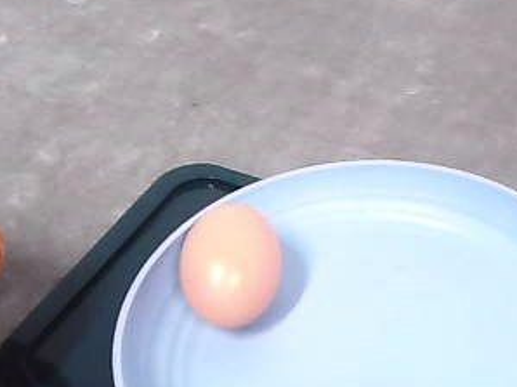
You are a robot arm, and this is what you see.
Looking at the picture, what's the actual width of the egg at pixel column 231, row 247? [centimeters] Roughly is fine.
Looks like 4 centimeters.
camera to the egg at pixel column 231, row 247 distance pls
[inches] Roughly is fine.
Depth: 12 inches.
